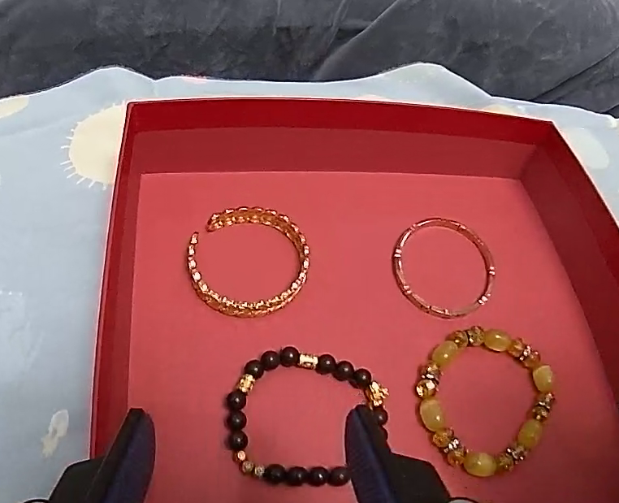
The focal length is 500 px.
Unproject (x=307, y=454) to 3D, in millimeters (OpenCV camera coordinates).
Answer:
(1, 78, 182)

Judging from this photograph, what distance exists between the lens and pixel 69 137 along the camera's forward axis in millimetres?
270

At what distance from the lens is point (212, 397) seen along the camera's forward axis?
0.190 metres

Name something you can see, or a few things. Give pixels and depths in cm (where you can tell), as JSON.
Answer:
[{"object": "red box", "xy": [327, 115], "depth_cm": 25.0}, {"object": "dark bead bracelet", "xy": [305, 427]}, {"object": "thin rose-gold bangle", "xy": [442, 279]}, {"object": "gold chain cuff", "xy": [248, 272]}, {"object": "yellow bead bracelet", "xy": [484, 400]}]

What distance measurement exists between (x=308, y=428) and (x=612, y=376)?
0.535ft

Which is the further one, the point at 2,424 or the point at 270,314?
the point at 270,314

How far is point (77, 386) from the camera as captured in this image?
18.2 centimetres

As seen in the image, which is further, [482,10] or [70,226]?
[482,10]

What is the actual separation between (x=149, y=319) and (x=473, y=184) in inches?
8.00

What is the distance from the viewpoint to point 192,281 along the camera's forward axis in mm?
216

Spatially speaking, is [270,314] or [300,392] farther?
[270,314]

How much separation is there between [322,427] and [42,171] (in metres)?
0.204

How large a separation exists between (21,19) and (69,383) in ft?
2.028

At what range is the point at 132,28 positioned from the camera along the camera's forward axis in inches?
24.36

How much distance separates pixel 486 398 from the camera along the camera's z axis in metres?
0.208

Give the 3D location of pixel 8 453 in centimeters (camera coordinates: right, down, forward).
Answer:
(-11.7, 7.9, 15.9)

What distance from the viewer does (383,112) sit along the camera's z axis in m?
0.254

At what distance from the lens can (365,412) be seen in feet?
0.376
